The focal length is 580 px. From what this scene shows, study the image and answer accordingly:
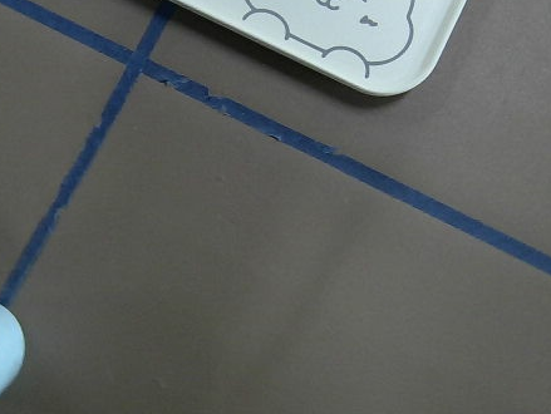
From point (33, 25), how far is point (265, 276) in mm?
213

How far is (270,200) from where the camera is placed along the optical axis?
0.349 m

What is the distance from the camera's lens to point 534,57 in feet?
1.190

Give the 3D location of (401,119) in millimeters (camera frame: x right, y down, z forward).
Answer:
(76, -53, 356)

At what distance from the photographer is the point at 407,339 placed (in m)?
0.347

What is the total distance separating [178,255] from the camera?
1.132 ft

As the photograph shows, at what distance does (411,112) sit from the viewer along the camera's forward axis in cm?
35.7

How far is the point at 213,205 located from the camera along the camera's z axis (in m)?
0.348

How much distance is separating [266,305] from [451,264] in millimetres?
112

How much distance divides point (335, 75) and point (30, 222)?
203mm

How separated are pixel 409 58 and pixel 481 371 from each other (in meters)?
0.191

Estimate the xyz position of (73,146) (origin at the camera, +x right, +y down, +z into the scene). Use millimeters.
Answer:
(-123, -37, 347)

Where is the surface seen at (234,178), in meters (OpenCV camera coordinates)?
(-0.025, -0.017, 0.349)

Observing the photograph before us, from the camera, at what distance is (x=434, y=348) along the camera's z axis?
0.347 metres

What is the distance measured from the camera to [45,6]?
35.3 centimetres

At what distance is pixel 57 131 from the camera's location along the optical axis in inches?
13.67

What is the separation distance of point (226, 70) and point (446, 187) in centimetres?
15.1

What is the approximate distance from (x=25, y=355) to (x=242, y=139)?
7.11 inches
